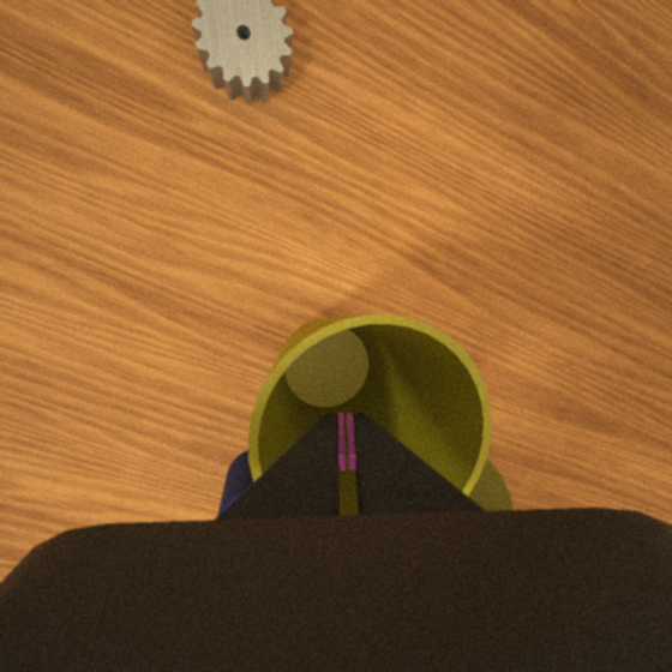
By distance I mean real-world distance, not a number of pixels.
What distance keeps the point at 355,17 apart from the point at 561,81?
13.2cm

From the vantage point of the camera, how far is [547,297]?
250mm

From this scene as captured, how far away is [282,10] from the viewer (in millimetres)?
180

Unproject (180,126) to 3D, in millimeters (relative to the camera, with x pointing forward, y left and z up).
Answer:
(198, 83, 111)

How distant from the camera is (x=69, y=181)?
19.2cm

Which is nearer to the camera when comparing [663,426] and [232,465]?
[232,465]

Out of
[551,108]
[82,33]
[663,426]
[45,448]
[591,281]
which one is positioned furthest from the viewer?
[663,426]

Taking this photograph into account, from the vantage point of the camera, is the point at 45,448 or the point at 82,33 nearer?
the point at 82,33

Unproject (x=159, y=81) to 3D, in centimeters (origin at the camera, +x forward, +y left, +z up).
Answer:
(19.3, 9.2, 13.2)

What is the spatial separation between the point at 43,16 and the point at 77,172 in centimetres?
7.2

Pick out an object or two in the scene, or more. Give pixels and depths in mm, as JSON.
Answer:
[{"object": "gear", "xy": [241, 55], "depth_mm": 180}, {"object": "cup", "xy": [381, 385], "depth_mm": 211}]

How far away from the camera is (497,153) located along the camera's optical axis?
230 mm

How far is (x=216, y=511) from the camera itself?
0.23 meters

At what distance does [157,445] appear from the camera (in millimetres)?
220

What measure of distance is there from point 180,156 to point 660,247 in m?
0.32

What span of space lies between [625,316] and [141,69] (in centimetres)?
33.7

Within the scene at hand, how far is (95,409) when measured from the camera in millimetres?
211

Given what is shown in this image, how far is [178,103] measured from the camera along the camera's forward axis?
196 mm
